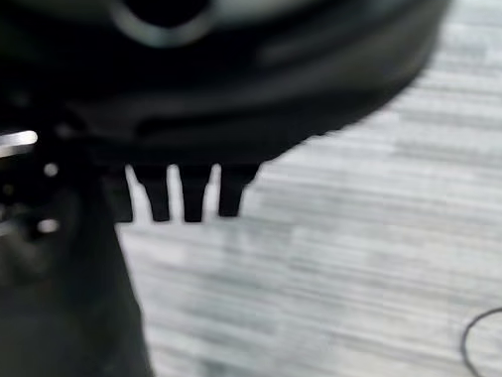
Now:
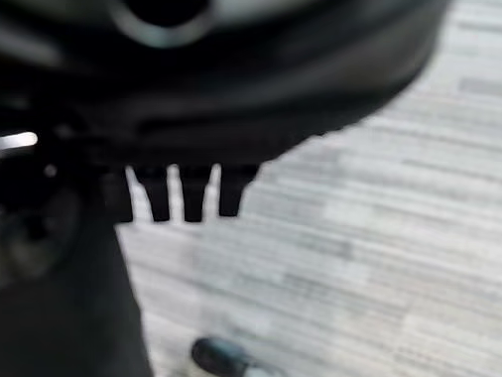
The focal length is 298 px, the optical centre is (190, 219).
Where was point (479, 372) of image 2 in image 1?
[351, 262]
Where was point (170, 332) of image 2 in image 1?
hidden
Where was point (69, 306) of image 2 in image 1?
on the gripper
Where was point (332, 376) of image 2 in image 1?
[231, 287]
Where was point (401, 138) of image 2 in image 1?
hidden
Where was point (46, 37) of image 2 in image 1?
on the gripper
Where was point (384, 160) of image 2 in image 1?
hidden
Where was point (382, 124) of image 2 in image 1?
hidden
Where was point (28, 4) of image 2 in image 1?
on the gripper
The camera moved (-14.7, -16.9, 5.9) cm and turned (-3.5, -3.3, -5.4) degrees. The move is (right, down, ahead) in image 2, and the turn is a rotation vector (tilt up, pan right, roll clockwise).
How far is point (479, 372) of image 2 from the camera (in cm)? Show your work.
Same point in image 1: (351, 262)
Lens distortion: too large to triangulate
Estimated depth ≈ 46.4 cm
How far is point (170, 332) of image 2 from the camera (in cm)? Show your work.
Same point in image 1: hidden, so can't triangulate
Estimated depth ≈ 62.0 cm
